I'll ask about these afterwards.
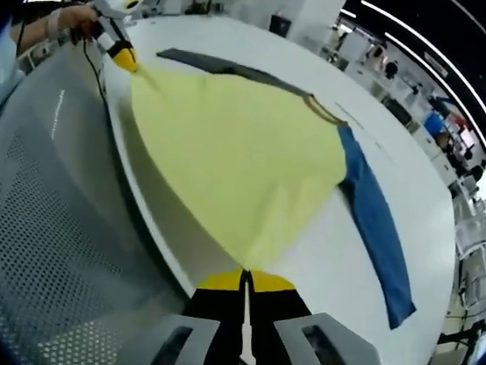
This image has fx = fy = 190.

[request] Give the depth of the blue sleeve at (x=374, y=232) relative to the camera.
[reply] 23.7 cm
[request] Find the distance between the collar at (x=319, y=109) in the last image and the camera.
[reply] 41.5 cm
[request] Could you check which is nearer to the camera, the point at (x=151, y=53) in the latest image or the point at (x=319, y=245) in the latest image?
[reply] the point at (x=319, y=245) in the latest image
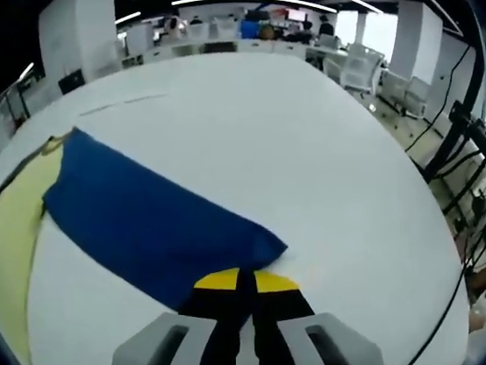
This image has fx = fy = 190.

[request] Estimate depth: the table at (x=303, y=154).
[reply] 20.2 cm
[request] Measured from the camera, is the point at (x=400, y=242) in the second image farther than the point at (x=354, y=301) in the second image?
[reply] yes
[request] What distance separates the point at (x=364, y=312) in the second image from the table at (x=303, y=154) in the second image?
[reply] 17.2 cm
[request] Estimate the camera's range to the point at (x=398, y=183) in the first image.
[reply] 35.2 cm
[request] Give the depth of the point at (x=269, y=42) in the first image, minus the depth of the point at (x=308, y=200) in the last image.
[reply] 65.3 cm
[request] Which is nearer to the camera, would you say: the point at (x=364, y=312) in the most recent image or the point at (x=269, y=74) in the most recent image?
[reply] the point at (x=364, y=312) in the most recent image
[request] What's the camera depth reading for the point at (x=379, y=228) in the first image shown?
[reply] 24.6 cm
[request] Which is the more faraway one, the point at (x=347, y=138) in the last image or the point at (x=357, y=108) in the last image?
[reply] the point at (x=357, y=108) in the last image
